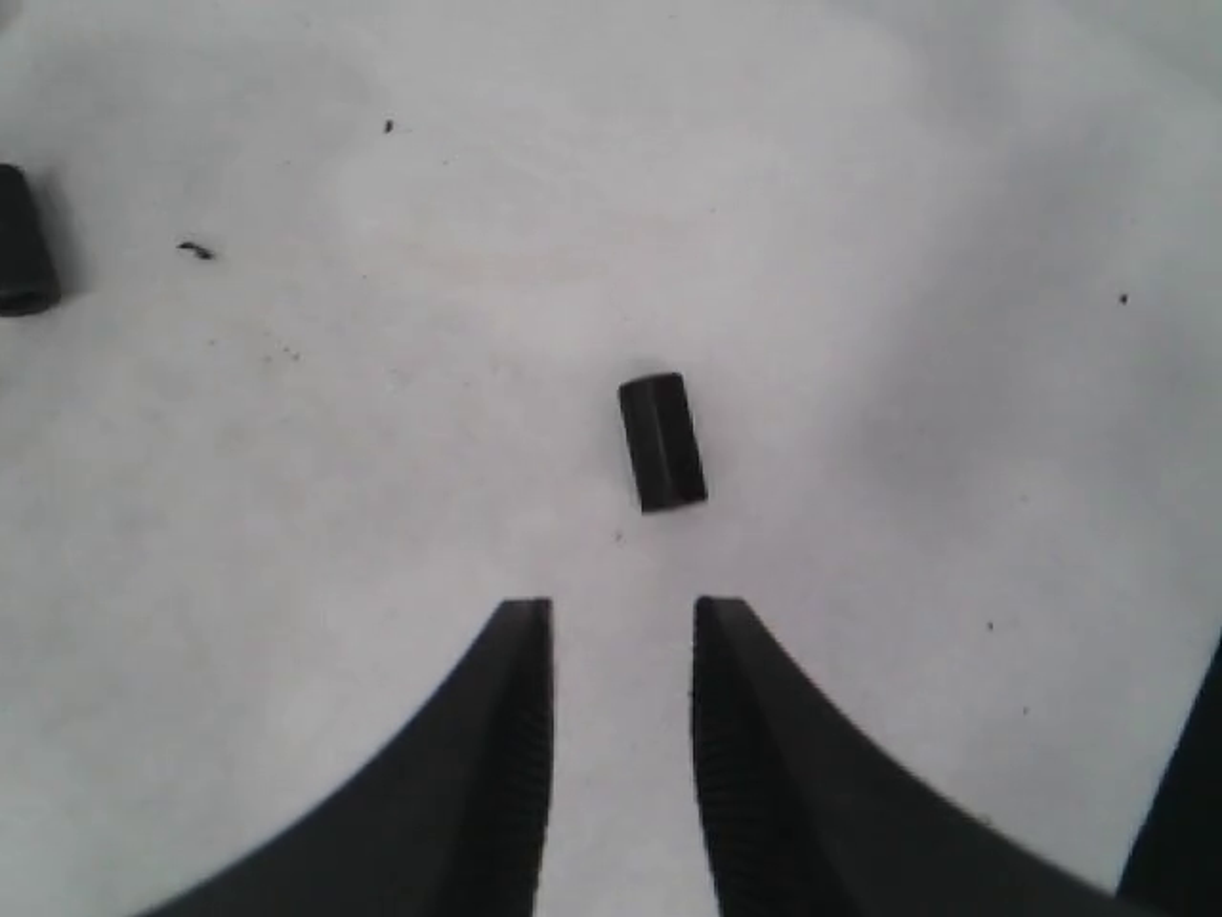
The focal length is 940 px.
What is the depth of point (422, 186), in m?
0.245
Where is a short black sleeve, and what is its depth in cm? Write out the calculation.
Pixel: (663, 440)
Edges: (649, 377), (674, 506)
Size in the image = √((674 - 649)² + (506 - 377)²) = 131 px
Real size ≈ 3.3 cm
Depth = focal length · real size / size in the image = 940 · 3.3 / 131 = 23.7 cm
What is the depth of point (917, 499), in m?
0.252
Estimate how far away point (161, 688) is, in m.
0.223
